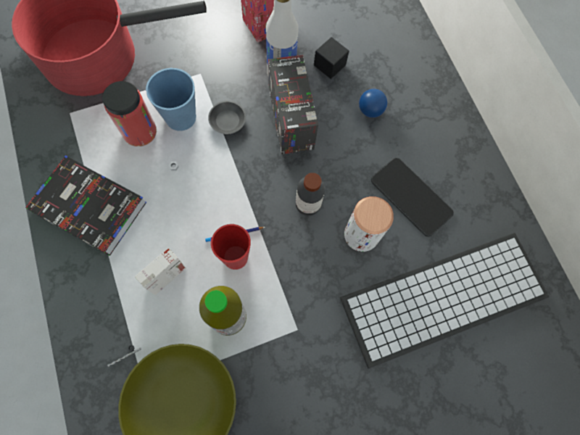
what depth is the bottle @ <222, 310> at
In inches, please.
Roughly 26.5 in.

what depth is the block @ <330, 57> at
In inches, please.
Roughly 37.9 in.

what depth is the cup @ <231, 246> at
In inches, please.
Roughly 34.3 in.

